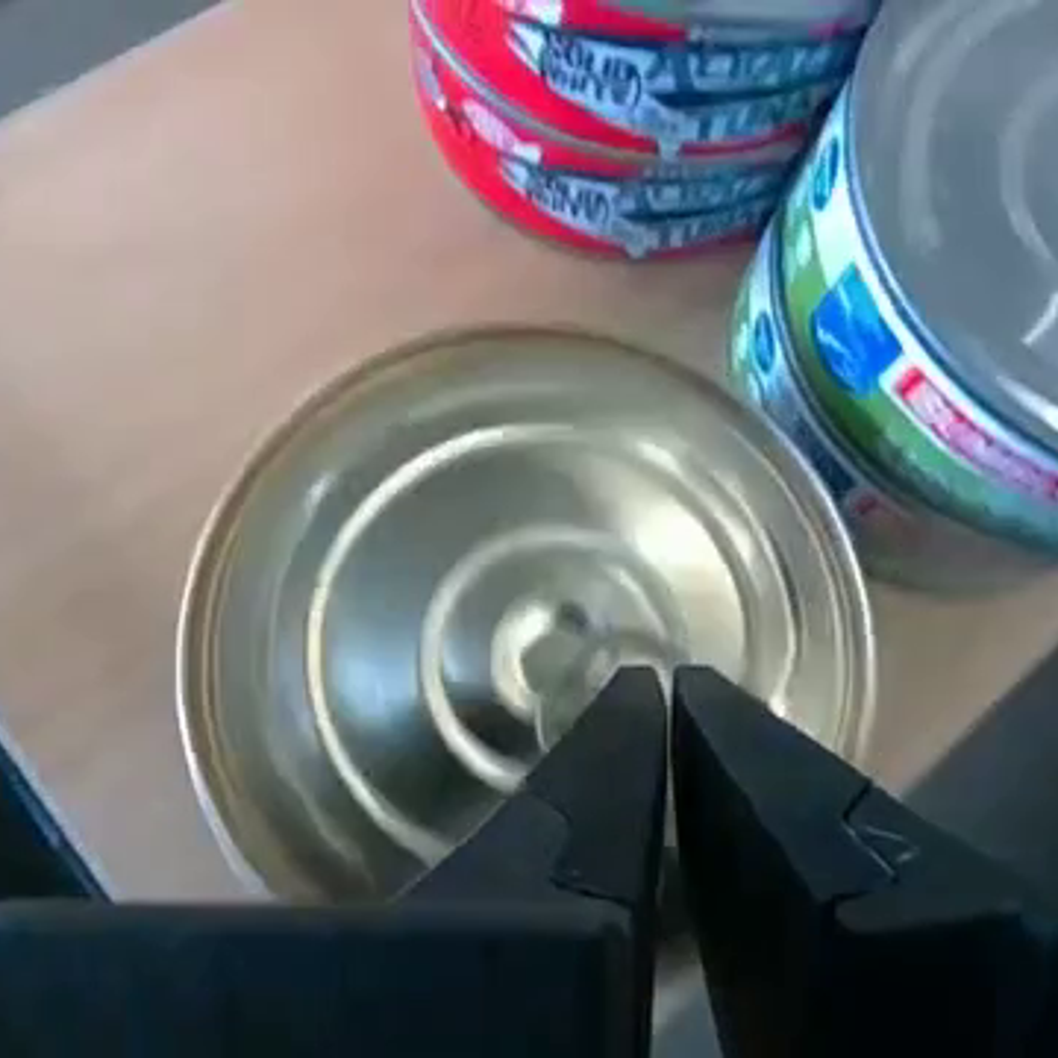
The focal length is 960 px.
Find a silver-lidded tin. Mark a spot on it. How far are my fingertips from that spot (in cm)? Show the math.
Where the fingertips would meet: at (669, 704), depth ≈ 11.0 cm
Silver-lidded tin: at (524, 518), depth ≈ 12.0 cm
Forward = object depth - fingertip depth = 12.0 - 11.0 = 1.0 cm
Right of the fingertips ≈ -1.7 cm
Down from the fingertips ≈ -2.1 cm
Distance = sqrt(forward^2 + right^2 + down^2) = sqrt(1.0^2 + (-1.7)^2 + (-2.1)^2) = 2.9 cm
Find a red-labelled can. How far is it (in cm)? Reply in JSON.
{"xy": [686, 98], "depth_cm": 13.4}
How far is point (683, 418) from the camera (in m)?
0.119
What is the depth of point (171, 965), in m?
0.034
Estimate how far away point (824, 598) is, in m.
0.117
